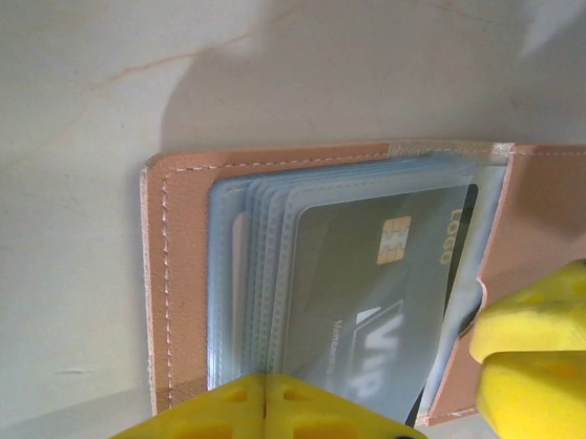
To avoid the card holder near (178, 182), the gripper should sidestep right.
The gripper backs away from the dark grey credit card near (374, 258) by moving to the left.
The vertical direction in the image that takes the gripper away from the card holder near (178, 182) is down.
